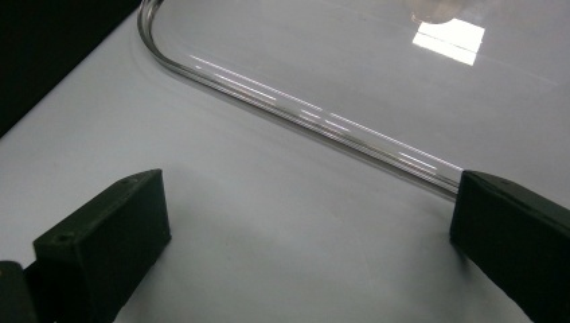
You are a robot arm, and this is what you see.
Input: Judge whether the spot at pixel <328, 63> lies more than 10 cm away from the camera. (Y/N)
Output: Y
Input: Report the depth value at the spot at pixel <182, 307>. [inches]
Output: Approx. 4.8 in
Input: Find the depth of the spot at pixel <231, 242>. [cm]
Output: Approx. 13.4 cm
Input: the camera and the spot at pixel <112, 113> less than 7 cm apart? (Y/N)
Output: N
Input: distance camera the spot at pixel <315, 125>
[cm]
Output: Approx. 15.7 cm
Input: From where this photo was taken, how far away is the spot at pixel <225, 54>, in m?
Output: Approx. 0.177 m
